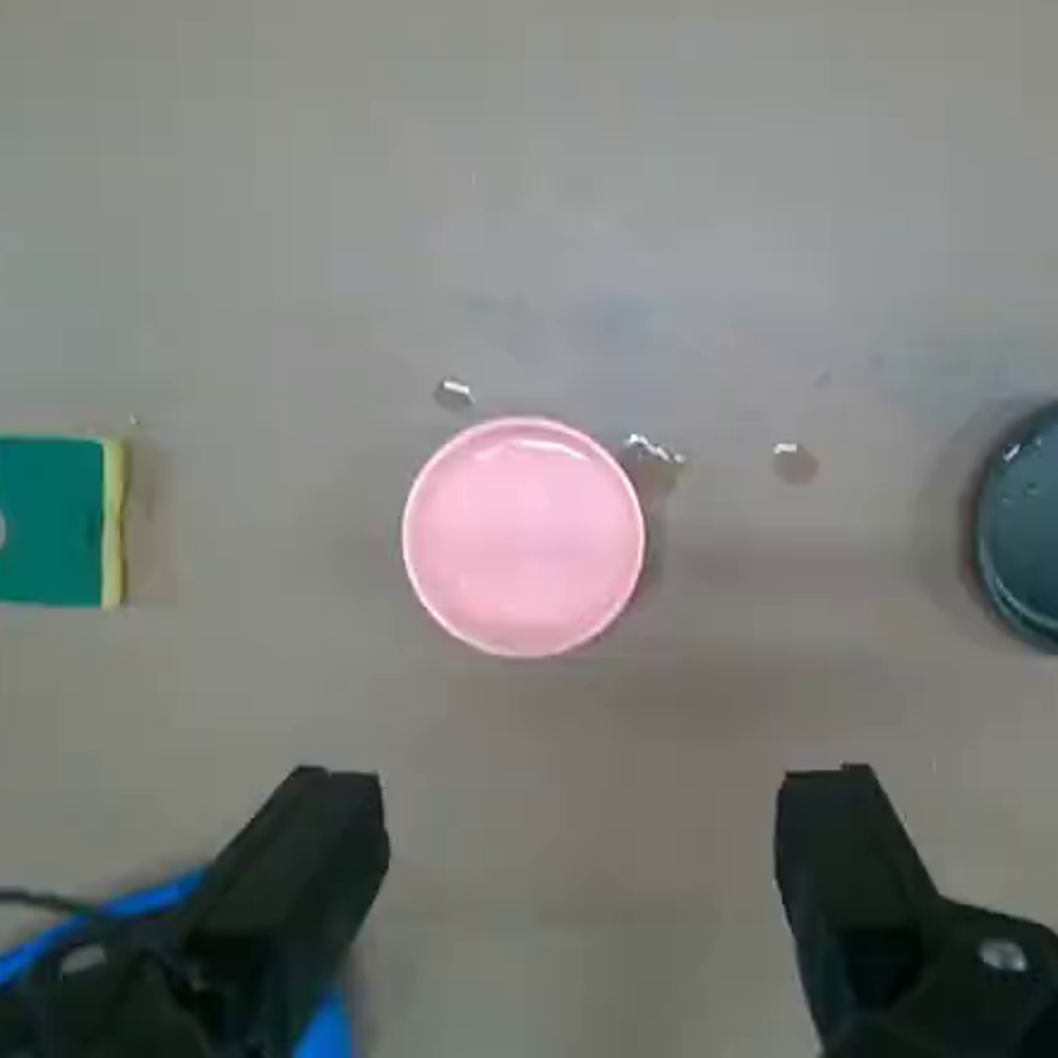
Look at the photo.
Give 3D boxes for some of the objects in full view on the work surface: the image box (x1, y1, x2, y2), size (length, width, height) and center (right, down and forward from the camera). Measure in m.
pink plate: [403, 417, 645, 657], [0.133, 0.132, 0.047], [0.000, 0.002, 0.552] m

